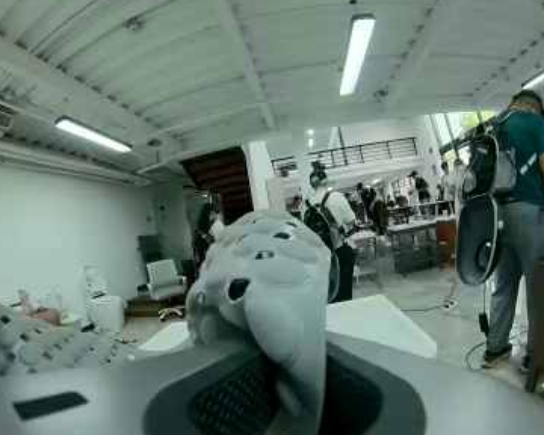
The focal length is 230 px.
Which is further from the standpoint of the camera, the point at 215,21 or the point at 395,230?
the point at 395,230

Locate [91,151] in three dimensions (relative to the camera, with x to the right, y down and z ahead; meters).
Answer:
(-2.908, -1.037, 3.113)

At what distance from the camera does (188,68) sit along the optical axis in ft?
6.752

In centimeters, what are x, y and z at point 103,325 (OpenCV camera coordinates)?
(-255.2, 160.3, 286.0)

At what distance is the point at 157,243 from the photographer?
15.795ft

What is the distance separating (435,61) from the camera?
84.91 inches

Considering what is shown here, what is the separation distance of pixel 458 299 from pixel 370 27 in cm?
271.0

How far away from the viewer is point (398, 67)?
234.5 cm

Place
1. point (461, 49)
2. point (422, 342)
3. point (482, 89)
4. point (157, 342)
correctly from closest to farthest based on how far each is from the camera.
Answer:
point (422, 342) → point (157, 342) → point (461, 49) → point (482, 89)

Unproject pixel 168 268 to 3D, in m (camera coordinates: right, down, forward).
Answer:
(-1.729, 0.837, 3.621)

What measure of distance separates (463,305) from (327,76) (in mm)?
3029

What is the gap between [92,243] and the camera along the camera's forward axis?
3381 mm

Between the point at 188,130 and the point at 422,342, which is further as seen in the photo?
the point at 188,130

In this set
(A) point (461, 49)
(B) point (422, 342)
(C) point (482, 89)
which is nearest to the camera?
(B) point (422, 342)

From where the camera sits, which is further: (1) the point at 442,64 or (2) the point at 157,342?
(1) the point at 442,64

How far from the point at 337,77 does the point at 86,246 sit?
4.551 m

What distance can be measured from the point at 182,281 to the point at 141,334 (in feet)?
3.464

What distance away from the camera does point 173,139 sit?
11.841 ft

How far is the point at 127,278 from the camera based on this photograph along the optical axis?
13.104 ft

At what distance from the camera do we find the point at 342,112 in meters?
3.420

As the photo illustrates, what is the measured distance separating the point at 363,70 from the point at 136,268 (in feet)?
17.069

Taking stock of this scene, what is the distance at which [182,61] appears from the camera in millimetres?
1921

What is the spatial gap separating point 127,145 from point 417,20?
12.100 feet
